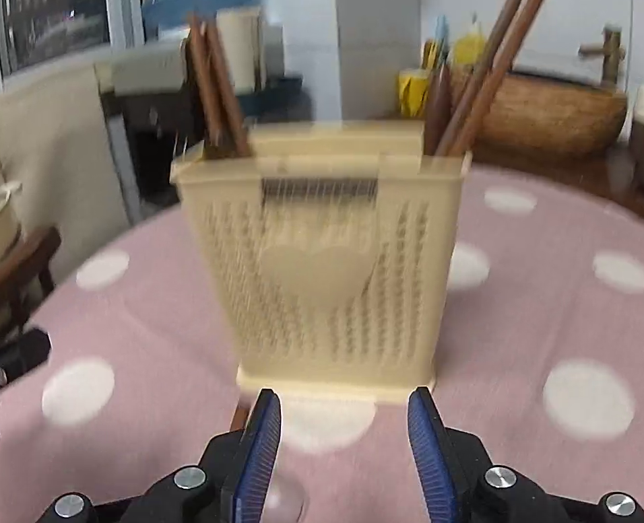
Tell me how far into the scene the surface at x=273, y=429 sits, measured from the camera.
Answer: Roughly 11 cm from the viewpoint.
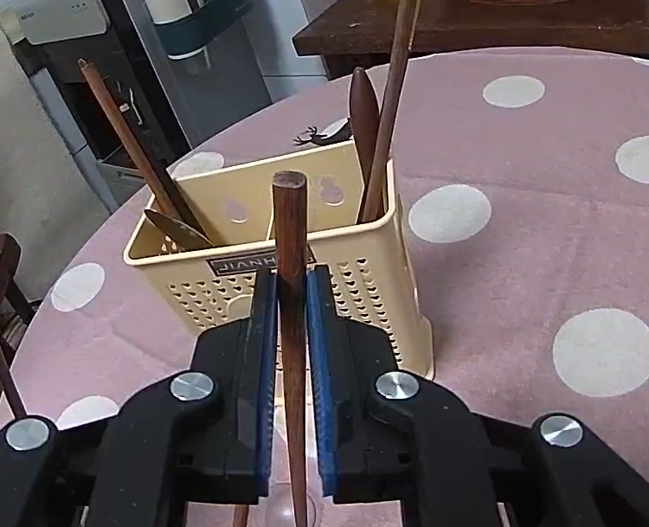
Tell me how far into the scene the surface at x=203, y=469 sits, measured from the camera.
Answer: Roughly 7 cm from the viewpoint.
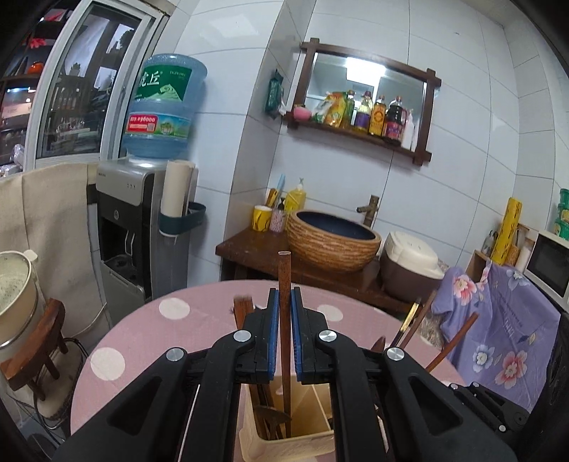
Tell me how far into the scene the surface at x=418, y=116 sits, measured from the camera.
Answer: Roughly 84 cm from the viewpoint.
